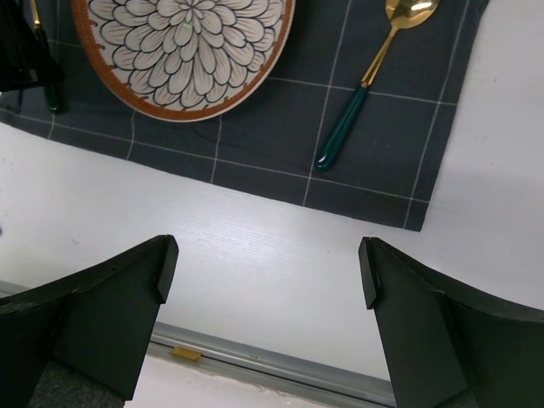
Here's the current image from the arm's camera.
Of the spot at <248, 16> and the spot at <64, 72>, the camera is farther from the spot at <64, 72>.
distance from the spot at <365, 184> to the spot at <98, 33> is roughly 11.4 inches
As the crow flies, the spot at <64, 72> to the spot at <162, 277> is 13.2 inches.
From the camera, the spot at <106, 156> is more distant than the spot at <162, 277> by 9.5 inches.
